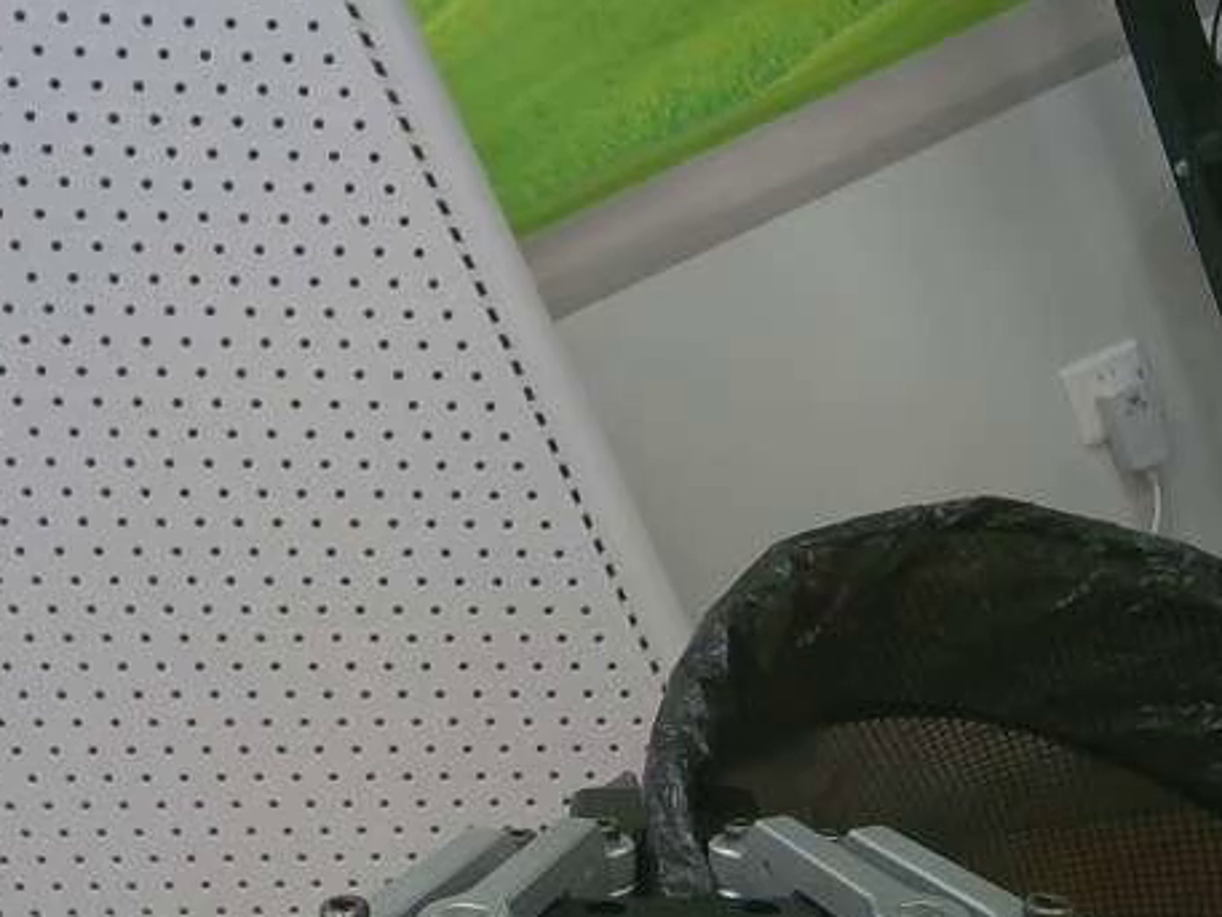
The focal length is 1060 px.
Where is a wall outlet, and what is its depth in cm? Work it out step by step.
Position in the image: (1111, 370)
Edges: (1072, 406), (1148, 381)
Apparent span = √((1148 − 1072)² + (406 − 381)²) = 80 px
Physical span ≈ 7.7 cm
Depth = focal length × physical span ÷ apparent span = 1060 × 7.7 ÷ 80 = 102.0 cm
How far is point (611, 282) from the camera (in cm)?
104.6
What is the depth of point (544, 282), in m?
1.03
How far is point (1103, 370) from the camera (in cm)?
107.2
